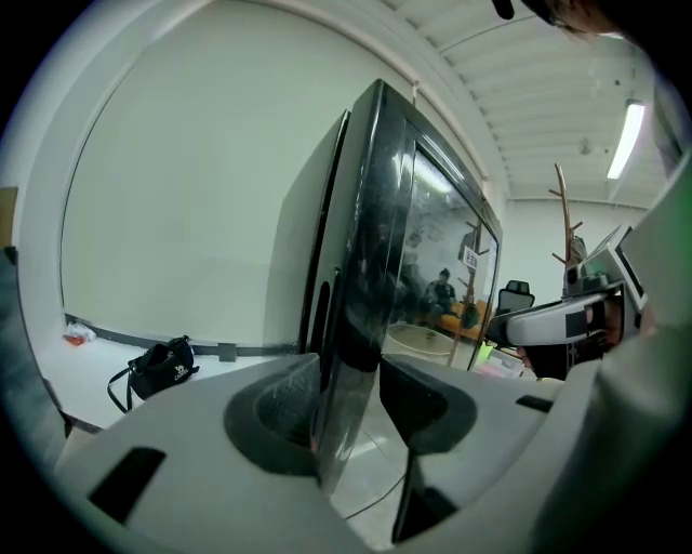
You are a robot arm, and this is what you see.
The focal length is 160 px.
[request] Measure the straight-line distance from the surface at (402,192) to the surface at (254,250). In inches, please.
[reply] 24.3 inches
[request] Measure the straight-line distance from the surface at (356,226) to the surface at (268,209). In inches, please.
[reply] 24.6 inches
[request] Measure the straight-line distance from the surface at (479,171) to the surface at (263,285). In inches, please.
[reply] 111.5 inches
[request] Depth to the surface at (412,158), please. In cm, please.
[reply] 10.0 centimeters
